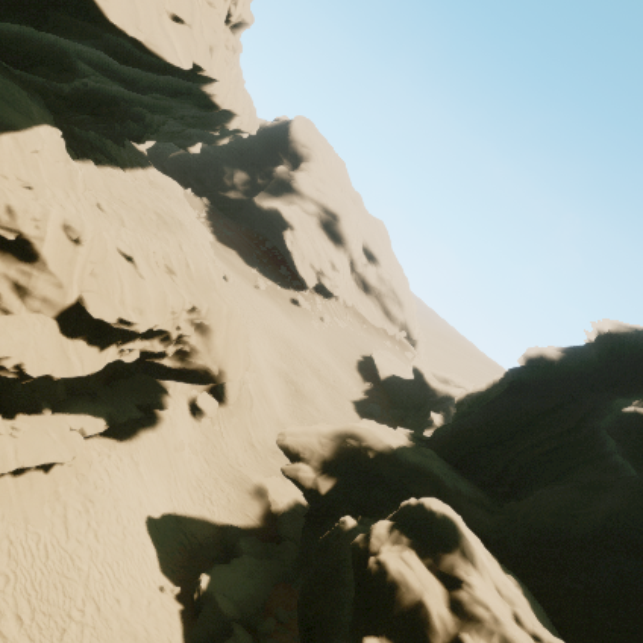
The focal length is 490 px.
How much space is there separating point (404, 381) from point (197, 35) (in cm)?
4182

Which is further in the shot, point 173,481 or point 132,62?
point 173,481

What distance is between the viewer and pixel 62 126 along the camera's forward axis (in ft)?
95.3

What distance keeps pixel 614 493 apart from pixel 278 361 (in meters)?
29.6

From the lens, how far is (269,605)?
1864 cm

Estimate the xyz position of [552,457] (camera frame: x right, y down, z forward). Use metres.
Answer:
(8.97, 5.20, 20.27)

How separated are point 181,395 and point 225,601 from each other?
1210 cm

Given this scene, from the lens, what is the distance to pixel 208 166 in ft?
239

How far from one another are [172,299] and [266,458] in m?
14.8

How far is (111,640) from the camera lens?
549 inches

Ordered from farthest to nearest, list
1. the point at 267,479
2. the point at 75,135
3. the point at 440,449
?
the point at 75,135 → the point at 267,479 → the point at 440,449

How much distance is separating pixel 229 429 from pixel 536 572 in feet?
59.2

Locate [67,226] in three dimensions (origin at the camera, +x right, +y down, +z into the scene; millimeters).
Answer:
(-7930, -2978, 14364)

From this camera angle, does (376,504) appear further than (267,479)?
No

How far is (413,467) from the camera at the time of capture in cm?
2066

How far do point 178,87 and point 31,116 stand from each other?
6454 mm

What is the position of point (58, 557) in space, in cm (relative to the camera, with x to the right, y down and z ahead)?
(-798, 703, 1476)

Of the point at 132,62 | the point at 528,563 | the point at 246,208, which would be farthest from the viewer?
the point at 246,208

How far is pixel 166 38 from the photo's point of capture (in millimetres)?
12436

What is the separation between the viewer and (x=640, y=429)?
53.3 feet

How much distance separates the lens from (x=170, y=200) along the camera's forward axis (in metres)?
34.2

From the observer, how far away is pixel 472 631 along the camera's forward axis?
1119cm
